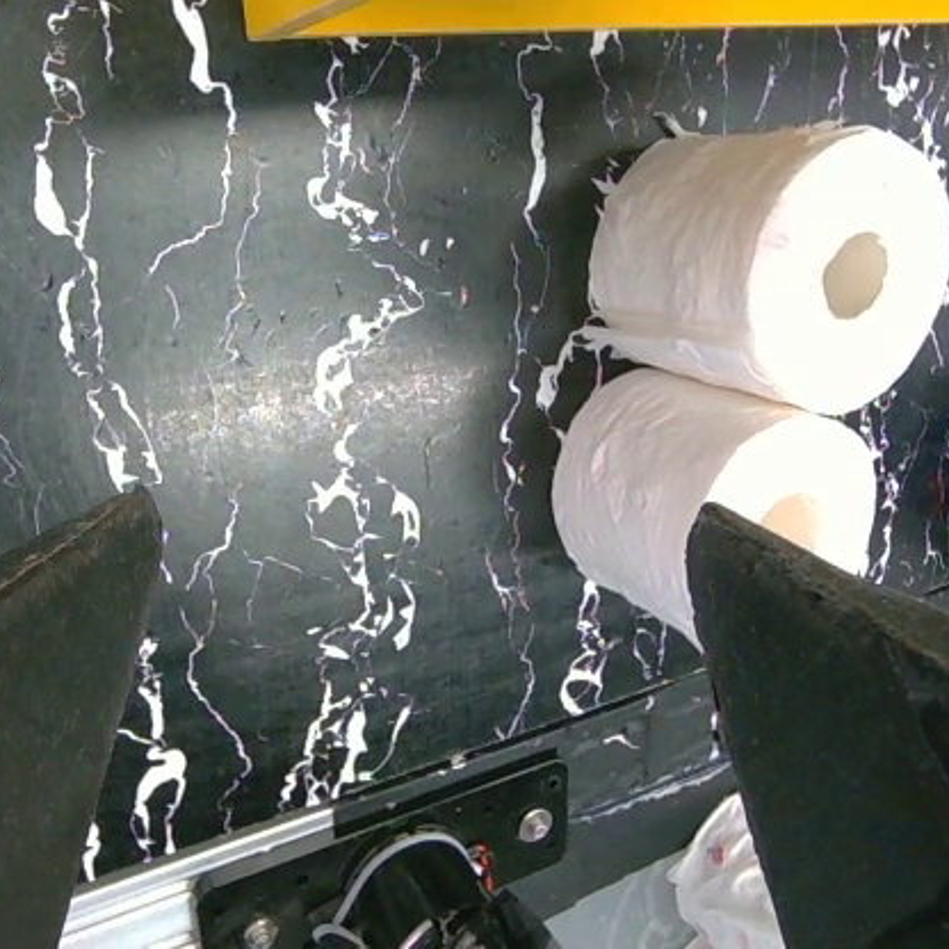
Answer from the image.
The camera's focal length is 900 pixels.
1. In this photo, which way must the cream-wrapped roll @ (660, 445) travel vertically to reach the white roll @ (776, 265): up or down?
Up.
2. Is the white roll @ (776, 265) less than 20 cm wide from edge to edge?
Yes.
3. Centring the white roll @ (776, 265) horizontally in the frame: does it need to travel right or left?
Left.
4. Does the cream-wrapped roll @ (660, 445) need moving right or left to be centred horizontally in the frame?
Left.
